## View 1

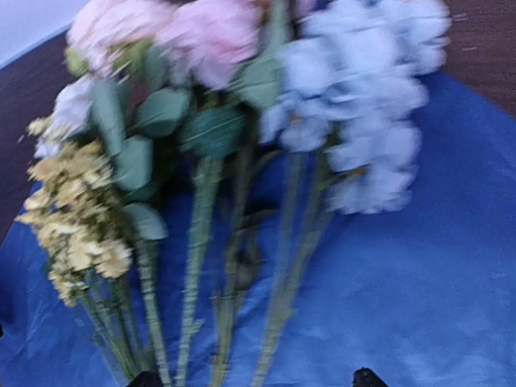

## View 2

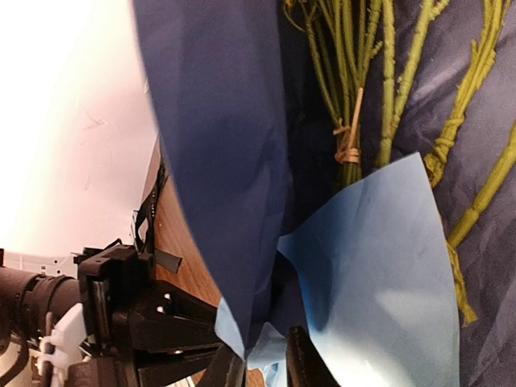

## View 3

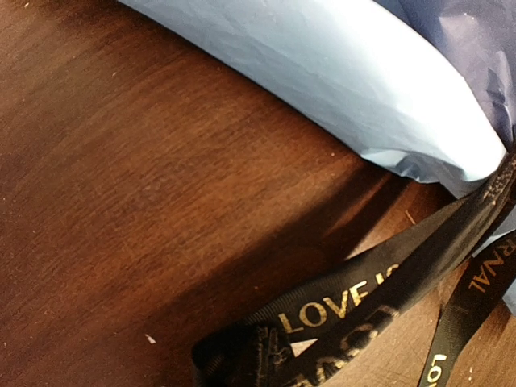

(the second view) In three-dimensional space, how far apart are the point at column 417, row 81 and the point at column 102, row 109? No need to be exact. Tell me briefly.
roughly 64 cm
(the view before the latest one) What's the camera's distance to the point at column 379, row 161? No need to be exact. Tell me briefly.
Around 13 cm.
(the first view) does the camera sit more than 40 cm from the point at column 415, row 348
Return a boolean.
false
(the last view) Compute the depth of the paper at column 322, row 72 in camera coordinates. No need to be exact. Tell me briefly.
About 7 cm.
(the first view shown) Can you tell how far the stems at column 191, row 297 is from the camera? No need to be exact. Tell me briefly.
Roughly 22 cm from the viewpoint.
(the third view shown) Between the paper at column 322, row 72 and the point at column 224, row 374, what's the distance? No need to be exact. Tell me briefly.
About 10 cm apart.
